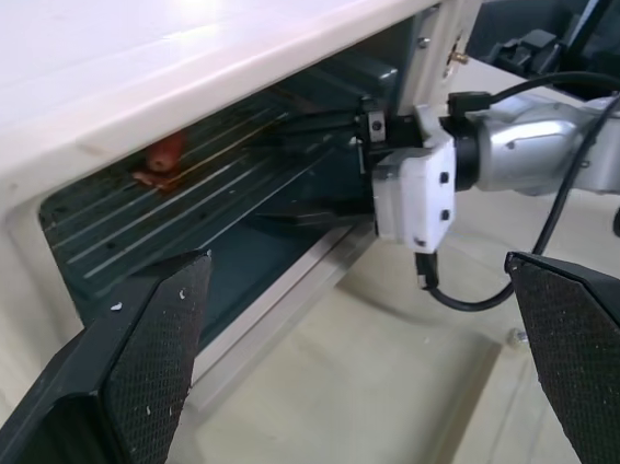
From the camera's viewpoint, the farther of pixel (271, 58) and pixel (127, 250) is pixel (127, 250).
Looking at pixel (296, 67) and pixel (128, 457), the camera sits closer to pixel (128, 457).
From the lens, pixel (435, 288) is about 24.1 centimeters away.
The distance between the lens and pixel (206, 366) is 21.4 centimeters.
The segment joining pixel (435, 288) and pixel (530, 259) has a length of 15.0 centimeters.
